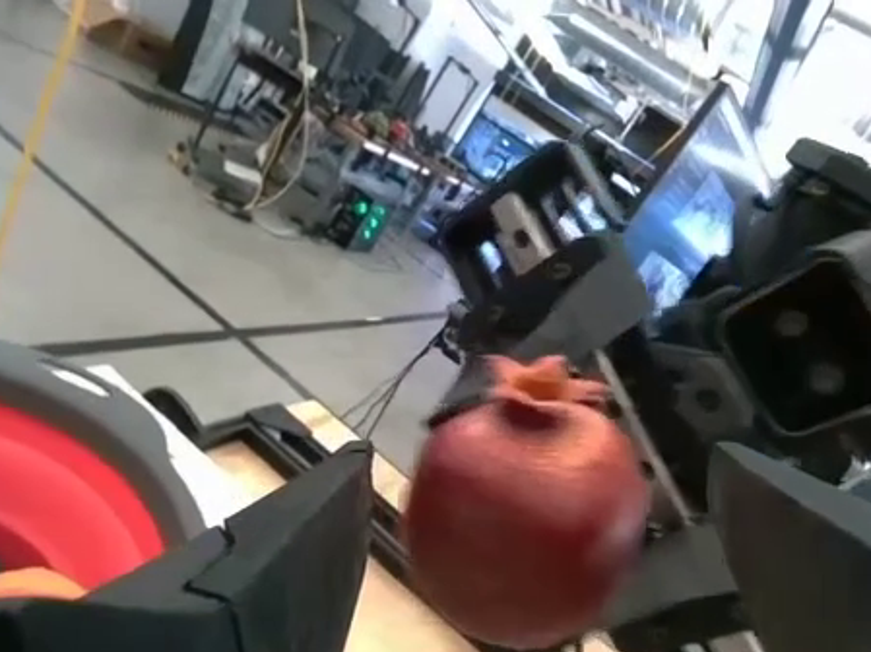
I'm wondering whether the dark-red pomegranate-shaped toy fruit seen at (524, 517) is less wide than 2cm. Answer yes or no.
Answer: no
